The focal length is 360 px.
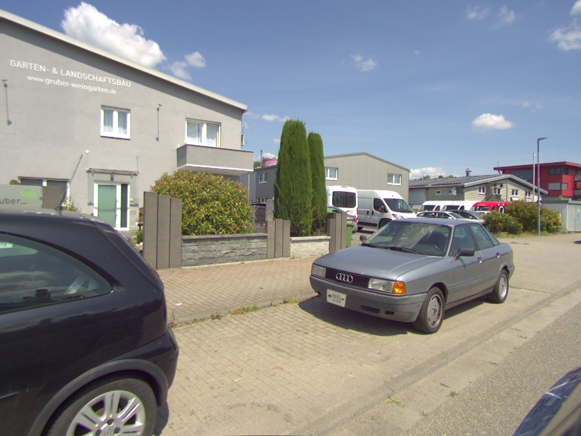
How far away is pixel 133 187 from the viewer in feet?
51.0

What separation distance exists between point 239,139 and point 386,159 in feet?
91.6

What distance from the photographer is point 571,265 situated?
11359 mm

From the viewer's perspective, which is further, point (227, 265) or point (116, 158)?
point (116, 158)

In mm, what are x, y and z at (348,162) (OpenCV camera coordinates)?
(6130, -5728, 39298)

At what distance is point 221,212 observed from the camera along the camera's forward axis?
8.73 meters

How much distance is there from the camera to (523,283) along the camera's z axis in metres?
8.05

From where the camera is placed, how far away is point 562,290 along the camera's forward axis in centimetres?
753

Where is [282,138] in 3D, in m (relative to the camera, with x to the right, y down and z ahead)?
(-0.27, -2.45, 11.53)

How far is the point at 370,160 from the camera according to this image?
41.1 metres

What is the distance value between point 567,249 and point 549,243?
230 cm

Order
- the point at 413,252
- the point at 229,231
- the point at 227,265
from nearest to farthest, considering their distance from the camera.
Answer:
1. the point at 413,252
2. the point at 227,265
3. the point at 229,231

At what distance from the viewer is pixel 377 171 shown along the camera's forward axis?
41679 mm

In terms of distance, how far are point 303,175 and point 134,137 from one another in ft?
29.9

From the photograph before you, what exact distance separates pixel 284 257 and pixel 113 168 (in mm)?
9742

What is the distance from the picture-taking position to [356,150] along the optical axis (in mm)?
39911

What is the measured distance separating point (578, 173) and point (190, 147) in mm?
85304

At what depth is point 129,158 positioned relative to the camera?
1544 centimetres

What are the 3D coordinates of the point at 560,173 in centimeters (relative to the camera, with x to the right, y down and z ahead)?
(5191, -818, 7310)

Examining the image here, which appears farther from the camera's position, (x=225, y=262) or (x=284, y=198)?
(x=284, y=198)

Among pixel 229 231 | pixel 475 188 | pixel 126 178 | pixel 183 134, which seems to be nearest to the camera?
pixel 229 231

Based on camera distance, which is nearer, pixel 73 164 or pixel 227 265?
pixel 227 265

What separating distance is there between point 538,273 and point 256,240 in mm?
7086
